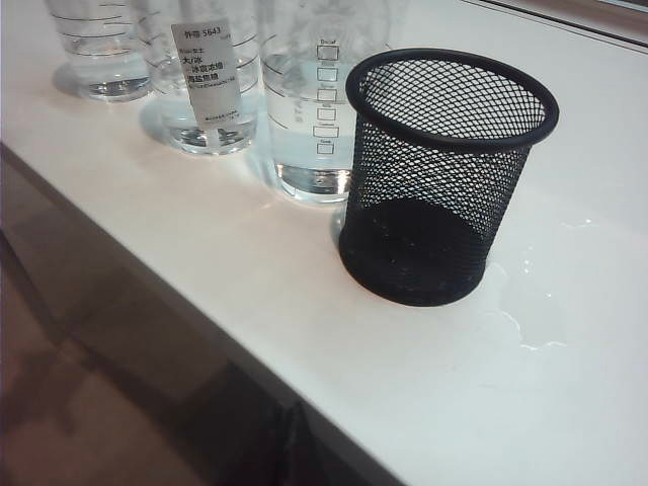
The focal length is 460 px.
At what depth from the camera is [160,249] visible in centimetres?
25.8

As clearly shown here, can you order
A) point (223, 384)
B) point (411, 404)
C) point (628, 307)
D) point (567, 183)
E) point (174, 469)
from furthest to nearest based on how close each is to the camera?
point (223, 384) > point (174, 469) > point (567, 183) > point (628, 307) > point (411, 404)

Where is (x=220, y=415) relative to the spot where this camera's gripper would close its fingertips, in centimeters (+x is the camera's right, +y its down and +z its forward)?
(-17.1, 24.9, 66.5)

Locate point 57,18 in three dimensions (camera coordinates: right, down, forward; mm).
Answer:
(-197, -161, 332)

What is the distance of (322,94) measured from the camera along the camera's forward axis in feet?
0.783

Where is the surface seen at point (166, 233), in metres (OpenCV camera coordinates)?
(-0.094, -0.005, 0.267)

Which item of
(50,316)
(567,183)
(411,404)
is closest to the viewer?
(411,404)

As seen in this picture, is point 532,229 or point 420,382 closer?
point 420,382

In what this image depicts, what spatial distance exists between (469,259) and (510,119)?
0.224 ft

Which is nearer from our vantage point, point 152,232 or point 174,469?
point 152,232

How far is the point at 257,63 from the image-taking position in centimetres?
30.6

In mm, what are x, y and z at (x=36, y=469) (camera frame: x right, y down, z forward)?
(-443, 344, 693)

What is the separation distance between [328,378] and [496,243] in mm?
136

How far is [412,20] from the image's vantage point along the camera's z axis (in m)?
0.546

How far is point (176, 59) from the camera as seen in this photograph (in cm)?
27.7

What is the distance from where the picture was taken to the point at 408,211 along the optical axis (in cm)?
21.0

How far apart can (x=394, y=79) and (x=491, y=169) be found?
0.253ft

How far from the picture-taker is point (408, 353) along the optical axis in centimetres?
21.7

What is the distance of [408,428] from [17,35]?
521mm

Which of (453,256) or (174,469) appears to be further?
(174,469)

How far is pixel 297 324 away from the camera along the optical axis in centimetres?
22.6

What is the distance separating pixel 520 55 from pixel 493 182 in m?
0.364

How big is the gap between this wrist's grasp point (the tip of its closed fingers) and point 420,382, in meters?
0.125

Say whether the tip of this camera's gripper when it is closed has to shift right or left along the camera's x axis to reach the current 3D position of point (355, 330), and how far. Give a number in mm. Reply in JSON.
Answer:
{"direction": "right", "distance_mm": 22}

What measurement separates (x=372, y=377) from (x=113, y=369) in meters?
0.746

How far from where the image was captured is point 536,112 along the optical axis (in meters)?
0.202

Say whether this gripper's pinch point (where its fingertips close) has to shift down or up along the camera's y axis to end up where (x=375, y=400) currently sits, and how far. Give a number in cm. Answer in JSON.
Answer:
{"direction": "down", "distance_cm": 3.2}
